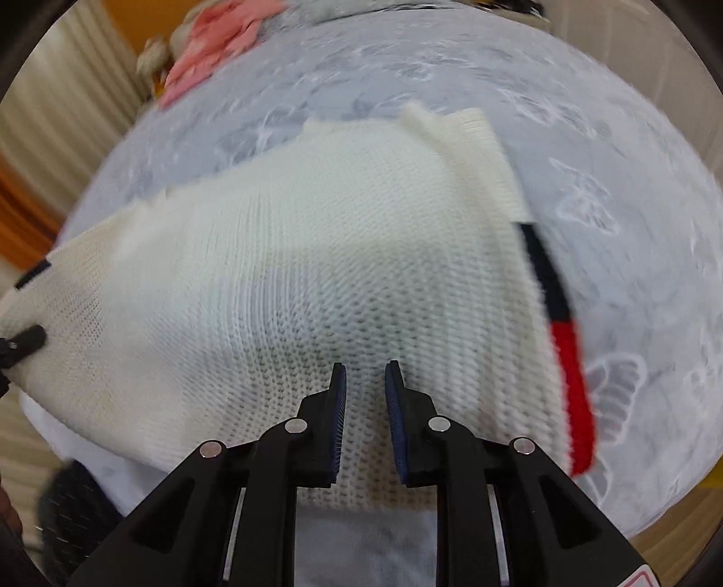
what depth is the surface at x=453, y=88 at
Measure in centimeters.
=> 24.1
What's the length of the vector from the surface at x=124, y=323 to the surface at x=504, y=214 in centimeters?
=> 31.5
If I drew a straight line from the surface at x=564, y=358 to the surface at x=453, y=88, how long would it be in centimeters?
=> 30.6
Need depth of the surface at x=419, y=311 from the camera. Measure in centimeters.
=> 12.8
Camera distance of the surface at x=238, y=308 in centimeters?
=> 15.5
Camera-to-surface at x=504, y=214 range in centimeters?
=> 13.8
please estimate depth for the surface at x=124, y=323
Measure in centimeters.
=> 19.0
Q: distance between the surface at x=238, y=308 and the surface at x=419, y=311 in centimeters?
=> 10.3
